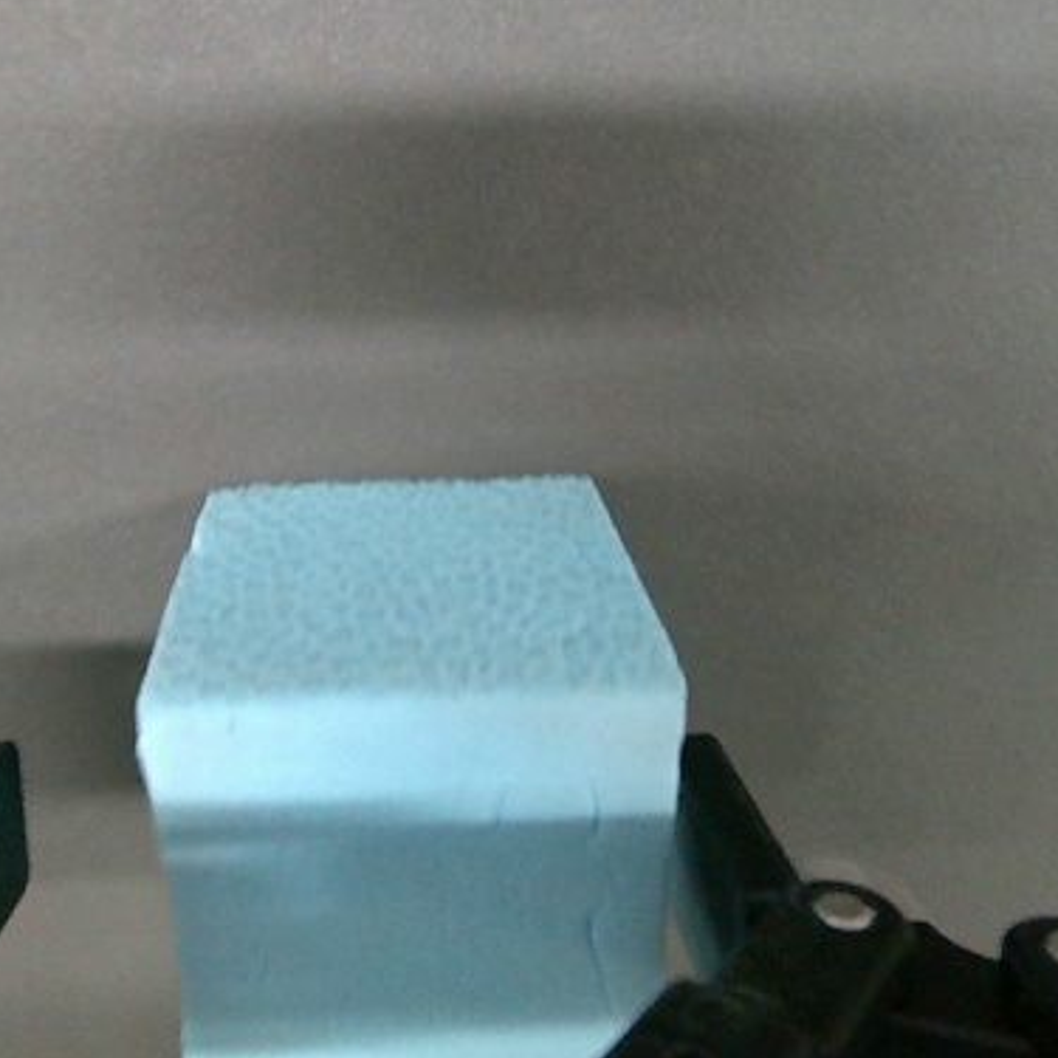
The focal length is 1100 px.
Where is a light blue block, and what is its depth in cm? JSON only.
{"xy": [410, 706], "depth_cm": 11.2}
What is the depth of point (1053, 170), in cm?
14.6
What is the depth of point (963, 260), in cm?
15.0
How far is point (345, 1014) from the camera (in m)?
0.123
